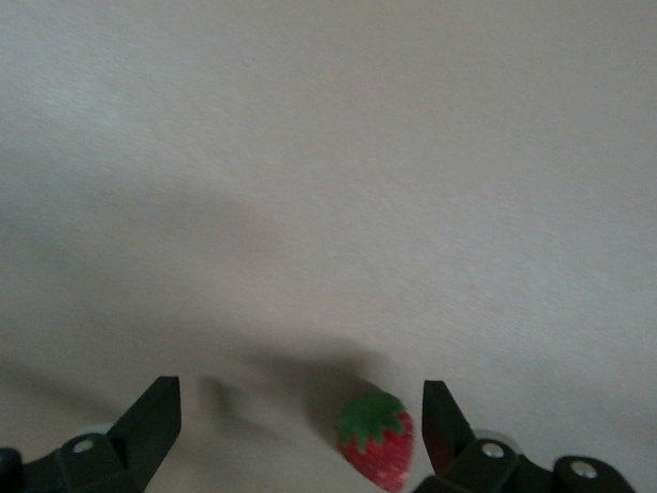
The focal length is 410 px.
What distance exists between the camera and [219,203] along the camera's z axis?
16.5cm

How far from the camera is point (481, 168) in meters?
0.18

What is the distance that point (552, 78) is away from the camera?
0.585ft

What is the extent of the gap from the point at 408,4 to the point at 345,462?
19.4 centimetres

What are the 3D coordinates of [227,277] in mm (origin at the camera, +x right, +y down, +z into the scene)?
(-41, 12, 166)

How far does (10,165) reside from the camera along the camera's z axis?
15.7 centimetres

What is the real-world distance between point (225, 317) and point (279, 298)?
0.91 inches

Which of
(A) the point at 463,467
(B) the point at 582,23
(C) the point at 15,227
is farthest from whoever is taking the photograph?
(B) the point at 582,23

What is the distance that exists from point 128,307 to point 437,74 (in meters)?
0.16

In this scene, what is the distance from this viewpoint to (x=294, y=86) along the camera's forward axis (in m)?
0.17

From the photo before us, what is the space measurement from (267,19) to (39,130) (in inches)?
3.91

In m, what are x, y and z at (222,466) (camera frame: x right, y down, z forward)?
(-0.043, 0.090, 0.167)

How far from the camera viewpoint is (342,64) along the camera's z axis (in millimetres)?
169

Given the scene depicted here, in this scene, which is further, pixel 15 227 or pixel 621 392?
pixel 621 392

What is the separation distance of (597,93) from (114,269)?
21.8cm

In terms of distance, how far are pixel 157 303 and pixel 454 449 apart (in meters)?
0.12

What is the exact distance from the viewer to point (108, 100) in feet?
0.53

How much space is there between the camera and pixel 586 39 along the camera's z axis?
17.9 cm

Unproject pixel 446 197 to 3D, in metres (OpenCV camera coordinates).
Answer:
(0.050, -0.021, 0.174)

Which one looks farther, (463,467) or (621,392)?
(621,392)

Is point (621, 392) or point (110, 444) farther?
point (621, 392)

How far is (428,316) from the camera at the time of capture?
6.87 inches

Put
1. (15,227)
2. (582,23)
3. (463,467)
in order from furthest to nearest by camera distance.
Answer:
(582,23) > (15,227) > (463,467)
